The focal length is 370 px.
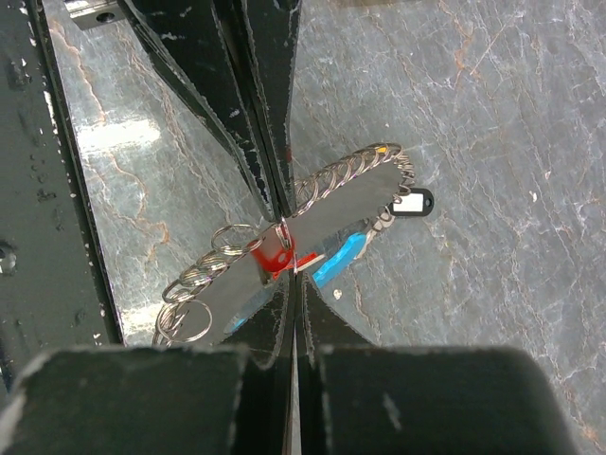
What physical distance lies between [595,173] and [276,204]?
36.0 centimetres

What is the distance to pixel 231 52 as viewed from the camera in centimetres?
9.9

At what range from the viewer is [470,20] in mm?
309

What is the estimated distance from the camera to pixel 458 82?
1.004 ft

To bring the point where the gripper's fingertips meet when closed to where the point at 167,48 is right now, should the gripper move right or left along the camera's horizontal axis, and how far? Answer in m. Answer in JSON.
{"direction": "left", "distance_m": 0.030}

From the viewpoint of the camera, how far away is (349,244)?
253 millimetres

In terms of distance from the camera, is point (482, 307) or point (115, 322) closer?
point (115, 322)

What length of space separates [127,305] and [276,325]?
184 millimetres

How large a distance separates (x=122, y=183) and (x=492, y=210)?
290 mm

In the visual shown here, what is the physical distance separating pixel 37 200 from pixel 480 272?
0.330 metres

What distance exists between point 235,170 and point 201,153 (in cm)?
2.5

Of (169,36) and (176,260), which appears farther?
(176,260)

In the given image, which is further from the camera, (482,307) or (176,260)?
(482,307)

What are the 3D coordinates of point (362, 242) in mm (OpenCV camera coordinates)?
(42, 9, 258)

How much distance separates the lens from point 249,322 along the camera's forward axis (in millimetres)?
94

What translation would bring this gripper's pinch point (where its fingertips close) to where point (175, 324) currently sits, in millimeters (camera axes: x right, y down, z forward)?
(-52, 21, 10)

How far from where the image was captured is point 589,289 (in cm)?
34.5

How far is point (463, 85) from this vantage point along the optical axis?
12.10 inches

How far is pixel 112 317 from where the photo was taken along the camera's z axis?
0.237 m

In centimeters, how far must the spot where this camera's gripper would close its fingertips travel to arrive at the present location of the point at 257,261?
2.4

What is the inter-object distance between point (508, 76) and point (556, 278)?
0.610ft

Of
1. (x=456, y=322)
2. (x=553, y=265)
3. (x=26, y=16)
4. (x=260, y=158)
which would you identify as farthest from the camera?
(x=553, y=265)

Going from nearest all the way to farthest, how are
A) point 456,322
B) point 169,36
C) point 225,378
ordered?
point 225,378
point 169,36
point 456,322

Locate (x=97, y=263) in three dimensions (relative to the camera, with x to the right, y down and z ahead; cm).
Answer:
(-13.0, 2.3, 23.4)

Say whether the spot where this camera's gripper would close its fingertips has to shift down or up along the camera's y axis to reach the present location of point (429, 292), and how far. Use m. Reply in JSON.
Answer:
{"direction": "down", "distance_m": 0.031}

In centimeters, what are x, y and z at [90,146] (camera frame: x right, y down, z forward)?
(-13.4, -5.2, 23.3)

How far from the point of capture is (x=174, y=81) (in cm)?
13.5
